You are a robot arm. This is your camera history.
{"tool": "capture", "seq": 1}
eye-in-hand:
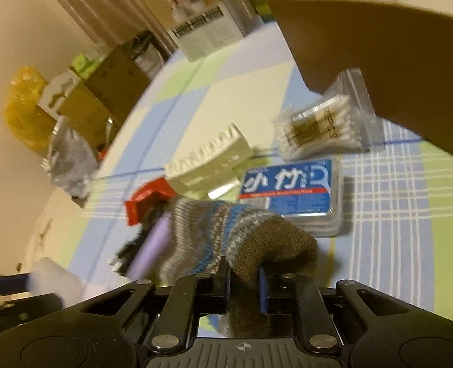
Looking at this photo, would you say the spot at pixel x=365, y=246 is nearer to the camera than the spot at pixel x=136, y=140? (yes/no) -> Yes.
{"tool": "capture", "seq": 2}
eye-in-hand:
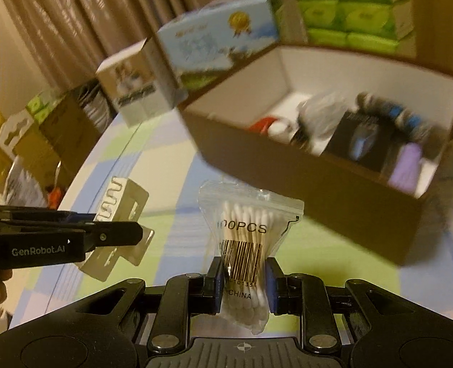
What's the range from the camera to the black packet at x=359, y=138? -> By my estimate, the black packet at x=359, y=138 is 31.4 centimeters from the camera.
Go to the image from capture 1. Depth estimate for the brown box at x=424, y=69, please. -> The depth at the brown box at x=424, y=69 is 13.5 centimeters.
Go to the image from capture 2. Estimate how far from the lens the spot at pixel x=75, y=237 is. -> The camera is separated from the spot at pixel x=75, y=237 by 13.6 centimeters.
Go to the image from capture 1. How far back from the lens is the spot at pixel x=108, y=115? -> From the lens, the spot at pixel x=108, y=115 is about 108.7 centimeters away.
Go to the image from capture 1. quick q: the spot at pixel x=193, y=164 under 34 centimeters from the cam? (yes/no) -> Yes.
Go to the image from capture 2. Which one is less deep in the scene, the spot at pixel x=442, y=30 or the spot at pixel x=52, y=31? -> In the depth comparison of the spot at pixel x=442, y=30 and the spot at pixel x=52, y=31, the closer one is the spot at pixel x=442, y=30.
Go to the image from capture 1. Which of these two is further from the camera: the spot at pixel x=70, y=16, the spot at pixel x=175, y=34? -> Depth comparison of the spot at pixel x=70, y=16 and the spot at pixel x=175, y=34: the farther is the spot at pixel x=70, y=16.
